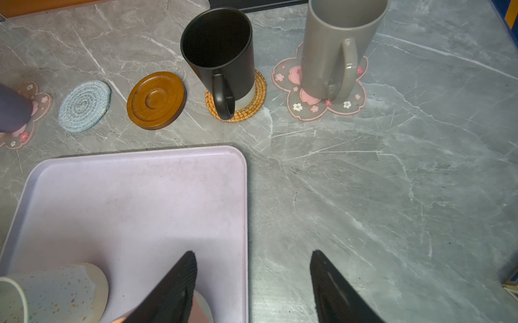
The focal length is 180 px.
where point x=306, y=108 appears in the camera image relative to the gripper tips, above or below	Above.
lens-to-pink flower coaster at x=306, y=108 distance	28.8 cm.
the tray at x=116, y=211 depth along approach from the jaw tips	15.6 cm.
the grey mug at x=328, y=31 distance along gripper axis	16.1 cm.
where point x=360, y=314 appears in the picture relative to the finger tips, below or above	Below.
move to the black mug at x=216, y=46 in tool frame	Left by 4.9 cm, then up by 10.2 cm, then forward by 24.1 cm.
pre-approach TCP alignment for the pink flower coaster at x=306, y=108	Right by 8.8 cm, then up by 2.1 cm.
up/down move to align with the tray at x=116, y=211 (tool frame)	Down by 11.1 cm.
